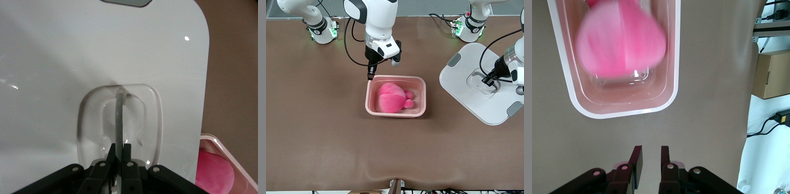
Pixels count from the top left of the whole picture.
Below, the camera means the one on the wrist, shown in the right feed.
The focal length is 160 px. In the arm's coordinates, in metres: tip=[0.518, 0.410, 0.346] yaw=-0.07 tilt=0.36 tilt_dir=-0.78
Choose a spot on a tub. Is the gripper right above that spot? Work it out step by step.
Tub: pixel (673, 81)
Going straight down, the gripper lands at: (626, 81)
Error right in the picture ≈ 0.101 m
Error up in the picture ≈ 0.023 m
Picture right, in the arm's axes = (cos(yaw), sin(yaw)) = (cos(-0.07), sin(-0.07)) = (0.998, -0.070)
Picture up, in the arm's axes = (-sin(yaw), cos(yaw)) = (0.070, 0.998)
Move = error right * picture right + error up * picture up = 0.101 * (0.998, -0.070) + 0.023 * (0.070, 0.998) = (0.102, 0.016) m
New position = tip + move = (0.518, 0.410) + (0.102, 0.016) = (0.620, 0.426) m
Distance to move = sqrt(0.102^2 + 0.016^2) = 0.103 m
Lined up (within 0.02 m)? 0.103 >= 0.02, so no
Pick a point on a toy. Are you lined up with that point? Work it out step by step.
Toy: pixel (621, 44)
Going straight down, the gripper lands at: (626, 81)
Error right in the picture ≈ -0.011 m
Error up in the picture ≈ 0.106 m
Picture right, in the arm's axes = (cos(yaw), sin(yaw)) = (cos(-0.07), sin(-0.07)) = (0.998, -0.070)
Picture up, in the arm's axes = (-sin(yaw), cos(yaw)) = (0.070, 0.998)
Move = error right * picture right + error up * picture up = -0.011 * (0.998, -0.070) + 0.106 * (0.070, 0.998) = (-0.004, 0.107) m
New position = tip + move = (0.518, 0.410) + (-0.004, 0.107) = (0.514, 0.517) m
Distance to move = sqrt((-0.004)^2 + 0.107^2) = 0.107 m
Lined up (within 0.02 m)? 0.107 >= 0.02, so no
